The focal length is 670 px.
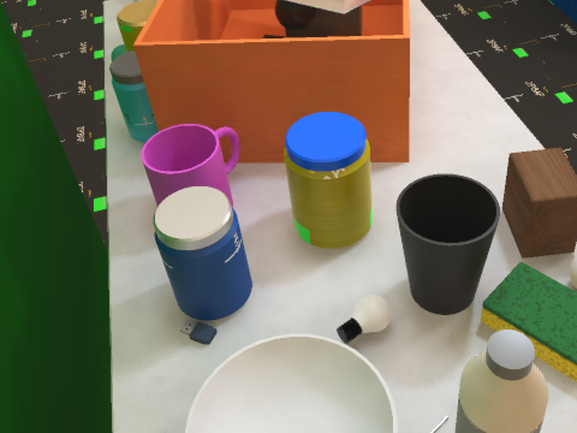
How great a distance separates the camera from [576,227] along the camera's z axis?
0.646 meters

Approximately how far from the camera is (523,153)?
665 millimetres

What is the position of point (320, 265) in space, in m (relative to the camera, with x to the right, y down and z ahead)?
(0.033, 0.050, 0.700)

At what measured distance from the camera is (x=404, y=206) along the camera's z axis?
0.608m

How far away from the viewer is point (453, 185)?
61.5 centimetres

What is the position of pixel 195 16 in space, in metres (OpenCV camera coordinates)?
(-0.130, -0.279, 0.922)

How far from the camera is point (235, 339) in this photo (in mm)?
647

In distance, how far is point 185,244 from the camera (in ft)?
1.930

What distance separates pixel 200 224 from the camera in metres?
0.596

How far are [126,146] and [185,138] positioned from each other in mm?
157

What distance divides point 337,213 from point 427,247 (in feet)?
0.428

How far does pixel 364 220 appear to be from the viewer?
2.292 ft

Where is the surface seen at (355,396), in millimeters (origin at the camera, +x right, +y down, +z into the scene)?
(56, 149, 569)

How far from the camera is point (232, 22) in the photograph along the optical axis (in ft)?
3.566
